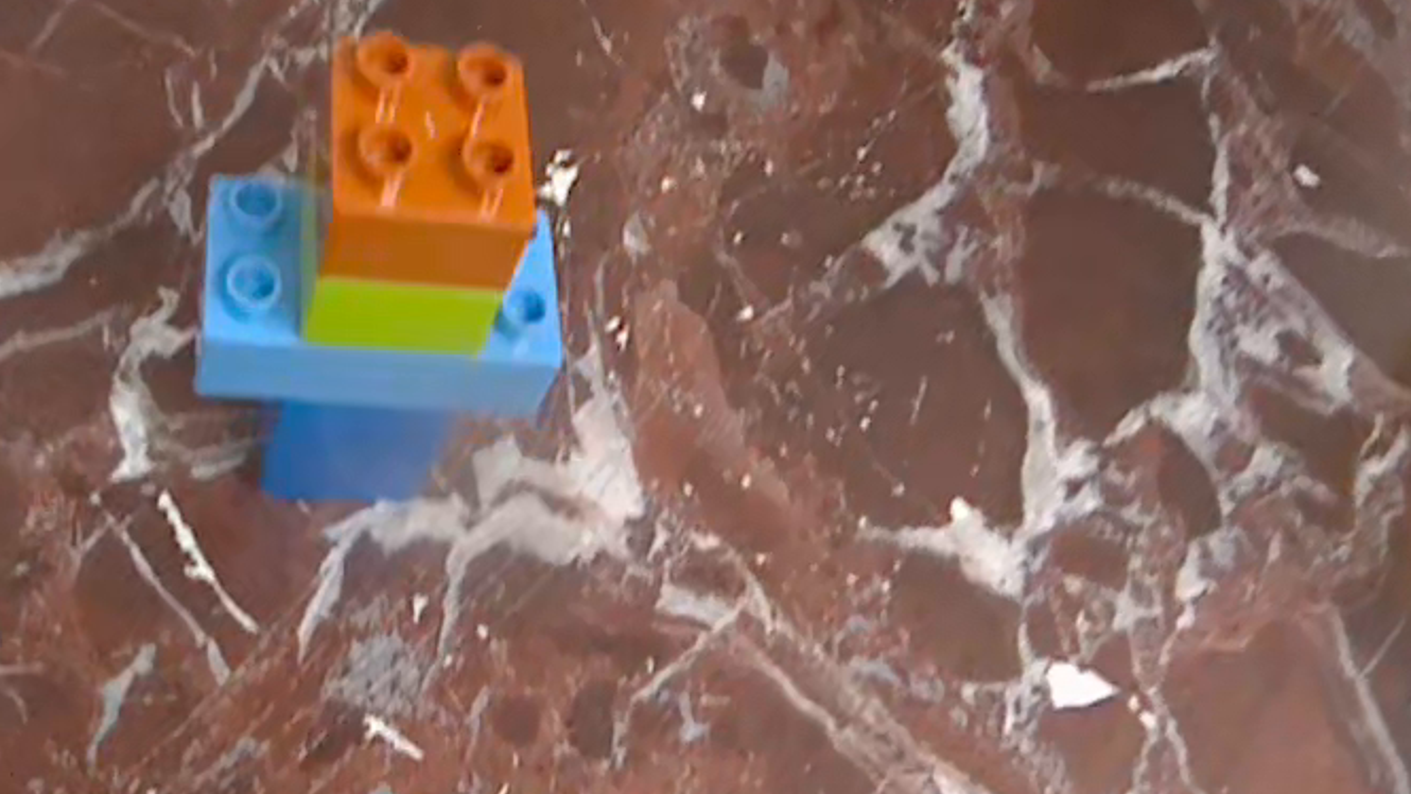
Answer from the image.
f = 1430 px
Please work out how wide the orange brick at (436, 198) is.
Approx. 32 mm.
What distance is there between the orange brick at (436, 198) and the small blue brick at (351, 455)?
Approx. 76 mm.
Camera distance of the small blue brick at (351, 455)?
Approx. 280 mm.
